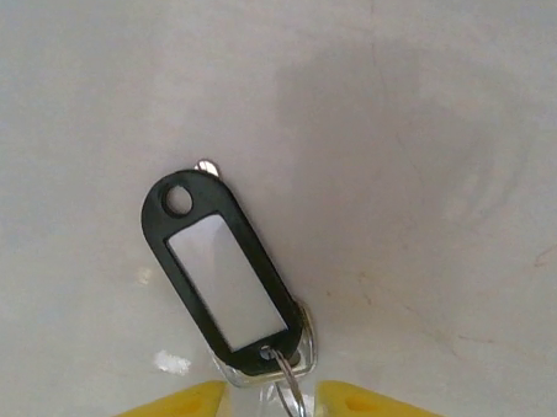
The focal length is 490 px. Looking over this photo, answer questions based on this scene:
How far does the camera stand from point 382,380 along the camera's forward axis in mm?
110

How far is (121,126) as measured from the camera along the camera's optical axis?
10.5cm

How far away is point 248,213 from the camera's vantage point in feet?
0.347

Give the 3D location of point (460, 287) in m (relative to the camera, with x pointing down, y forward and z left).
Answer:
(0.017, 0.103, -0.039)

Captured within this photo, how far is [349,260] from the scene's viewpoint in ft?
0.345

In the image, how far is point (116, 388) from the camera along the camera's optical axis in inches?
4.71

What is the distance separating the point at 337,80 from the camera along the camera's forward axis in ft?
0.320

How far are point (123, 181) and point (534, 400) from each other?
4.07 inches

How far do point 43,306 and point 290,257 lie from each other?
0.063 metres

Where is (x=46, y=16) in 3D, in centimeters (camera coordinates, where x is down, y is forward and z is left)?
(-4.1, 10.2, 4.9)

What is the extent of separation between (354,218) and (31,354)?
0.291 feet

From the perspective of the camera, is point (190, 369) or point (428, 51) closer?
point (428, 51)

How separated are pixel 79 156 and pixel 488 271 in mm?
92

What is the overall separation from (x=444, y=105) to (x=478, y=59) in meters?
0.010

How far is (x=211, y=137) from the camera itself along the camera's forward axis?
0.339 ft

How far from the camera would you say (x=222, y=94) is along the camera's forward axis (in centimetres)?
10.1

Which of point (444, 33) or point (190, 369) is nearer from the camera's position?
point (444, 33)

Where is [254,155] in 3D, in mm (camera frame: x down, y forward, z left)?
(-11, 103, 5)

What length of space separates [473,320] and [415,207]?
0.028 metres

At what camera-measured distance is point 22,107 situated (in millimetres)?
107
